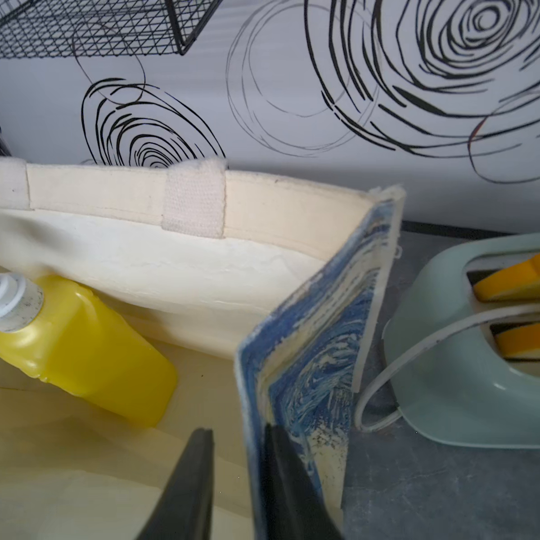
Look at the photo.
**Quick check: is the hand left or right of the yellow white-pump bottle in the frame?**
Right

**Would the white pump be close enough for the gripper fingertips to reach if they can move at most 14 cm in a straight line? Return a boolean.**
False

